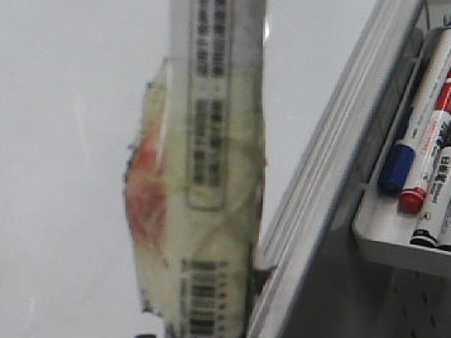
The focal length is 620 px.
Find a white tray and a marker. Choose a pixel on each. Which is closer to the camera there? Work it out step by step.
White tray: at (430, 259), depth ≈ 36.8 cm
Marker: at (212, 169), depth ≈ 8.5 cm
Depths: 8.5 < 36.8
Answer: marker
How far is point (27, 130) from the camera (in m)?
0.193
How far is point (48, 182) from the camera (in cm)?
19.1
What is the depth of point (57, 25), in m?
0.209
